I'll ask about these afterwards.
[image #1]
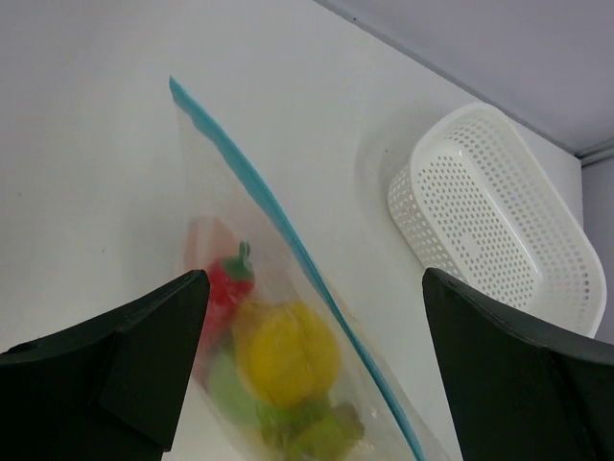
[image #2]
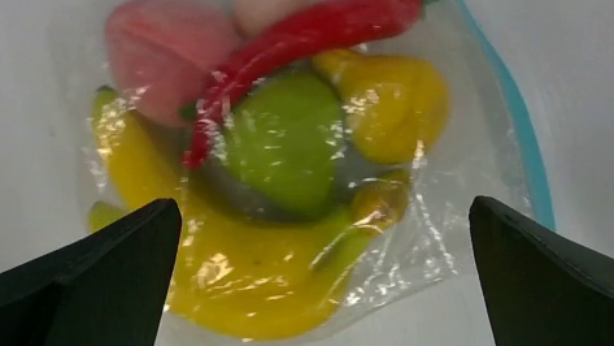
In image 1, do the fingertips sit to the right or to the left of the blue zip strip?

Right

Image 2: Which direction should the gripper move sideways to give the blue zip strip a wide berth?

Left

